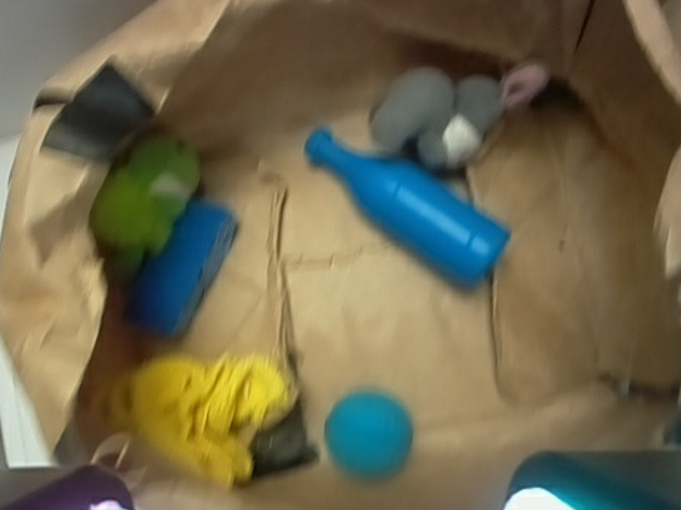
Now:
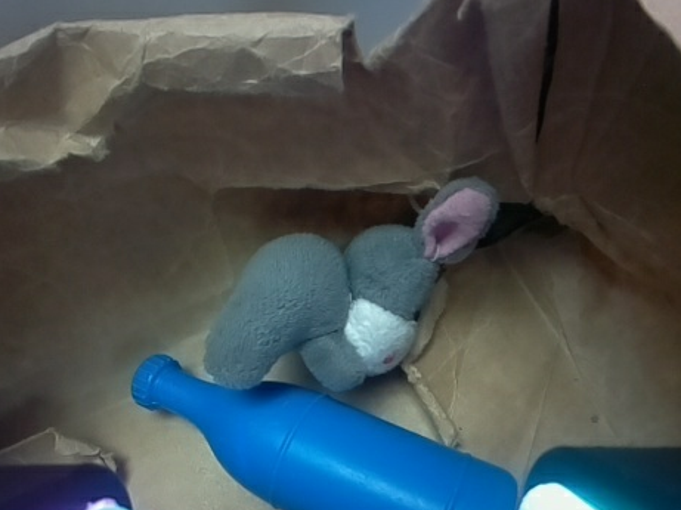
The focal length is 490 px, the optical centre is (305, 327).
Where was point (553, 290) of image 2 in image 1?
[566, 144]
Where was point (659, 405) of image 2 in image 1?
[605, 226]
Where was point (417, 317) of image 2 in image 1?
[484, 135]
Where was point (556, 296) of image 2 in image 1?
[567, 148]
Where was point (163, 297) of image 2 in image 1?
[326, 91]
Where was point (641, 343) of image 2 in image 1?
[607, 188]
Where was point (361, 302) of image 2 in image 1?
[457, 118]
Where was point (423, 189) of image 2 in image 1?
[511, 56]
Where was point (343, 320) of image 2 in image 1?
[444, 126]
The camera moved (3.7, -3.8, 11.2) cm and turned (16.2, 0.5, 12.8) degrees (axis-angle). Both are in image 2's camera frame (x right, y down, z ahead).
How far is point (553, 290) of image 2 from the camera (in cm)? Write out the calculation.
In image 1: (566, 144)
Lens distortion: too large to triangulate
Estimated depth ≈ 15.5 cm
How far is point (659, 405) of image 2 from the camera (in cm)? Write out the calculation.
In image 1: (605, 226)
Lens distortion: too large to triangulate
Estimated depth ≈ 14.1 cm
